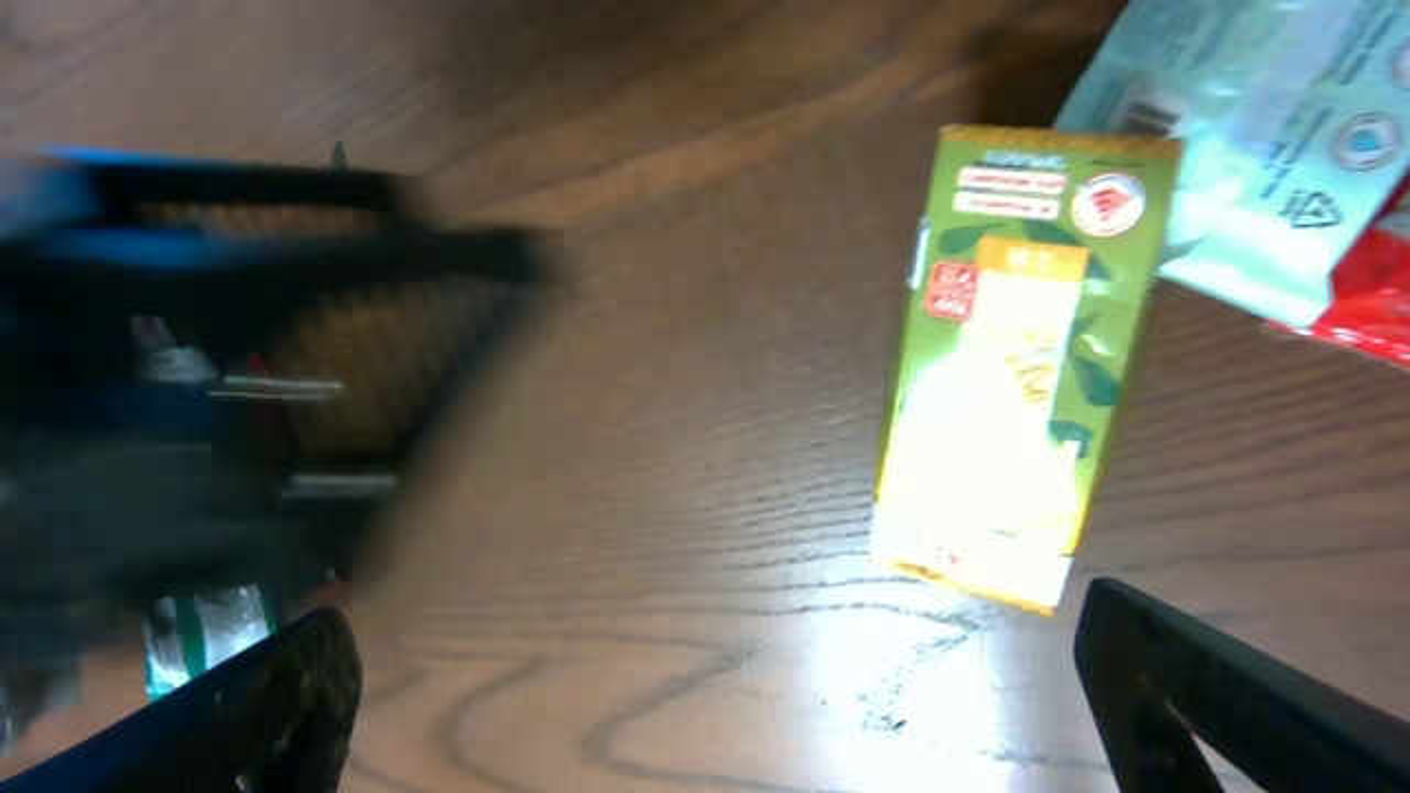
1. Give me a length estimate for the package @ [1049, 199].
A: 212 mm
B: 127 mm
C: 76 mm
B
2. Depth reading at the package @ [1049, 199]?
A: 1670 mm
B: 371 mm
C: 175 mm
D: 788 mm
C
